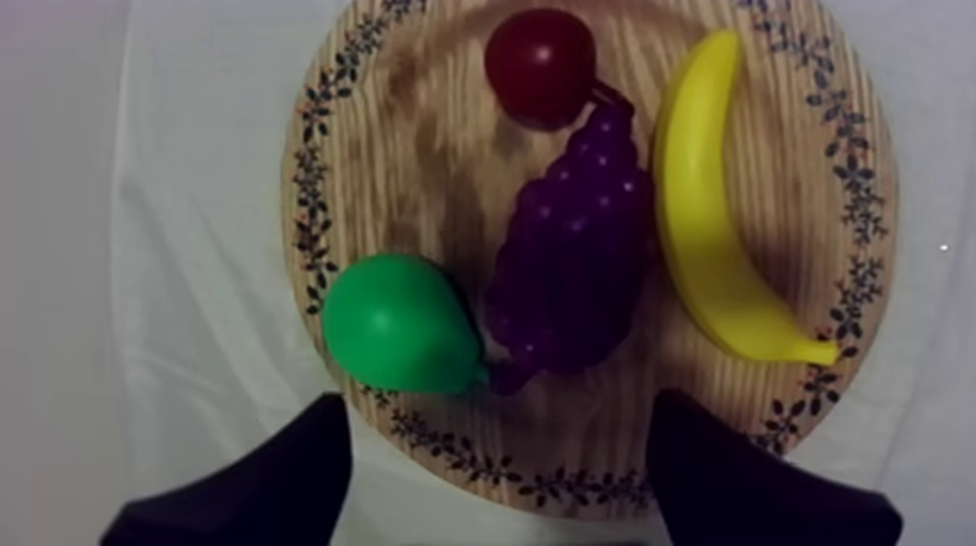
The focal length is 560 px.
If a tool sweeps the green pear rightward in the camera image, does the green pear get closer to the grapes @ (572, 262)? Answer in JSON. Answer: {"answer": "yes"}
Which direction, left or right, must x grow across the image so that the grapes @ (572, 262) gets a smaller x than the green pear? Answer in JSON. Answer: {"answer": "left"}
